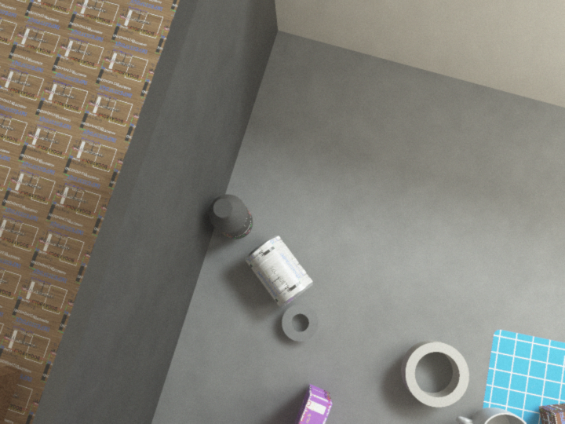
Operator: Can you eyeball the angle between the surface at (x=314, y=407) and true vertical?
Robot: ~90 degrees
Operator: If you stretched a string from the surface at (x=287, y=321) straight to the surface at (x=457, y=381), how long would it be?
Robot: ~30.9 centimeters
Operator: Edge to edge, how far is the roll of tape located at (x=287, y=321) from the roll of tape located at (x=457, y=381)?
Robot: ~16.2 centimeters
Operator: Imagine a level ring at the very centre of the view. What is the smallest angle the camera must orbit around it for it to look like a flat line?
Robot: ~81 degrees
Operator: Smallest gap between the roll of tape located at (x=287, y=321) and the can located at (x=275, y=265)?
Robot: ~0.8 centimeters
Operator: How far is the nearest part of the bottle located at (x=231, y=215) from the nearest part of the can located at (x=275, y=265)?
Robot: ~3.7 centimeters
